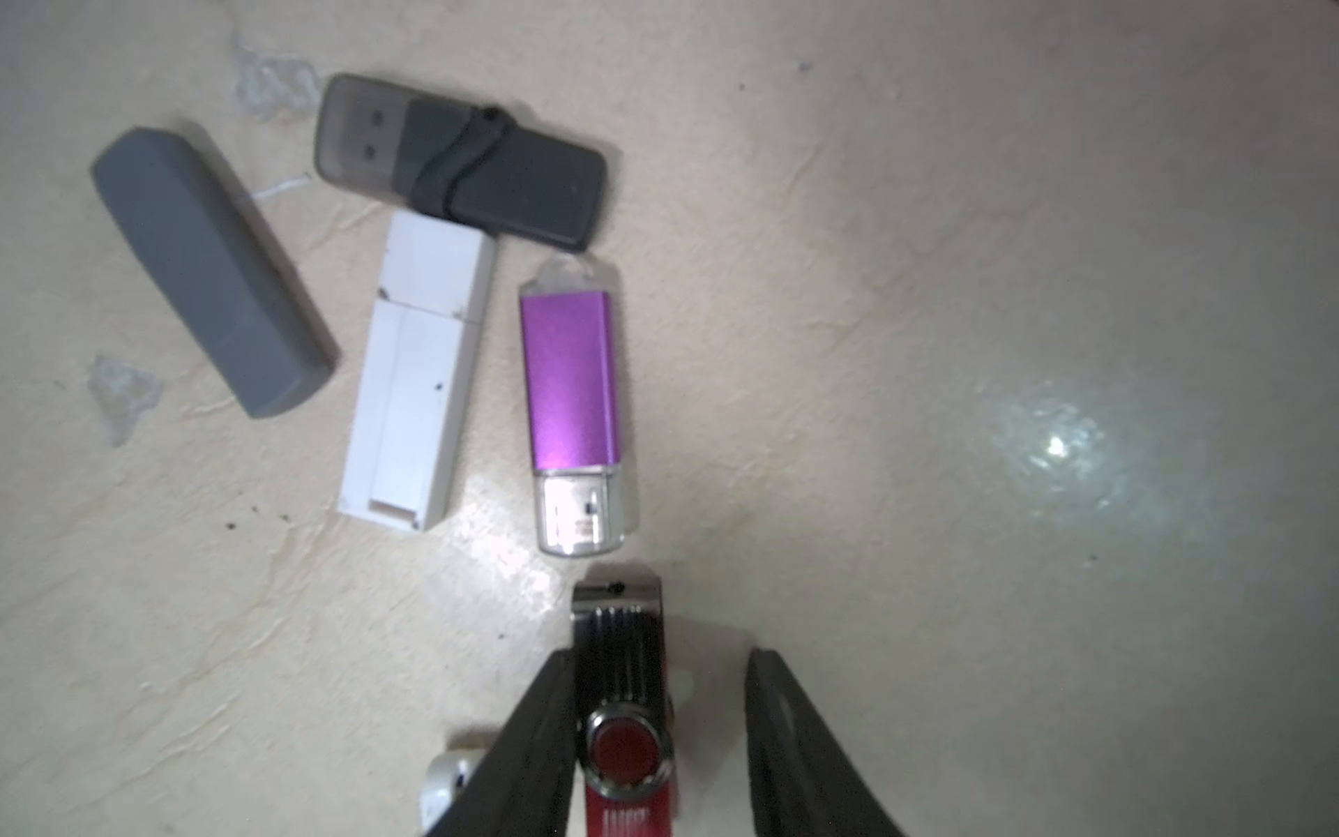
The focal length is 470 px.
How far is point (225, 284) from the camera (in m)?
0.09
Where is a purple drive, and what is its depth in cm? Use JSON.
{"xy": [565, 300], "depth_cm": 8.9}
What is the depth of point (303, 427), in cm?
10.0
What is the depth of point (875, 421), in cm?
9.5
